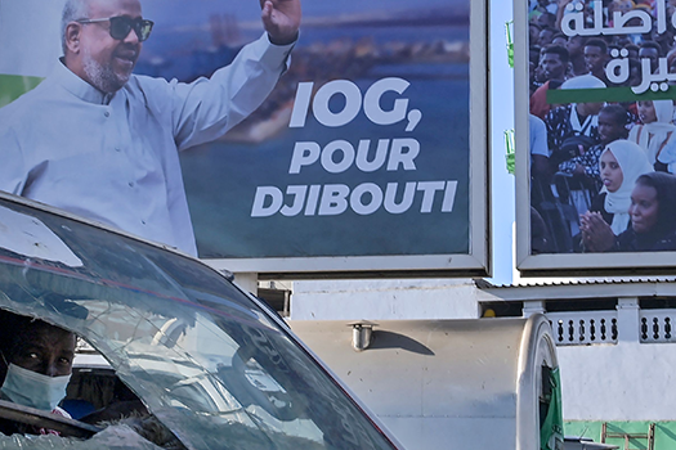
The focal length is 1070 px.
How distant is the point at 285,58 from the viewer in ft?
27.0

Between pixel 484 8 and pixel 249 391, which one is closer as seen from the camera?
pixel 249 391

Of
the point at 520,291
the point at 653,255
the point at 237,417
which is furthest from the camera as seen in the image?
the point at 520,291

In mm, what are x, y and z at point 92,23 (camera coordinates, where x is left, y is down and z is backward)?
(1933, -1580, -8671)

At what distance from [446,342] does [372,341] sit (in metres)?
0.66

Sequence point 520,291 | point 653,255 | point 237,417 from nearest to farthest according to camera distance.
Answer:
point 237,417 < point 653,255 < point 520,291

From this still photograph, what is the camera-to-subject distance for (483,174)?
771 cm

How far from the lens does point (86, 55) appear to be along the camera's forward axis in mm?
8617

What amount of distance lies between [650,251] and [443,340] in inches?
105

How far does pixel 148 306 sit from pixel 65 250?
22 centimetres

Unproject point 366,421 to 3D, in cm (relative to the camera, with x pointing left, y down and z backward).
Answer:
(-7, 49, -264)

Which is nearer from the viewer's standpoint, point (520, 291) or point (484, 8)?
point (484, 8)

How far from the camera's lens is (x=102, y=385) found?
2.37 meters

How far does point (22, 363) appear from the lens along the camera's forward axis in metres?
2.37

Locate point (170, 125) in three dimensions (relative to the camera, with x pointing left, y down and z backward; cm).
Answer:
(127, -75, -829)

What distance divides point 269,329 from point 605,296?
1885 cm

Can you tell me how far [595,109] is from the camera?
755cm

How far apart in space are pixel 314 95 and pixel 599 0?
217 cm

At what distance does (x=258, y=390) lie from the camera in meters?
2.44

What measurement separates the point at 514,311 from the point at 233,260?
14.8m

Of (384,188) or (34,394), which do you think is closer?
(34,394)

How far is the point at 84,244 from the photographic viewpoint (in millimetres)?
2484

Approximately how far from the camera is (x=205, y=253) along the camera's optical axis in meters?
7.96
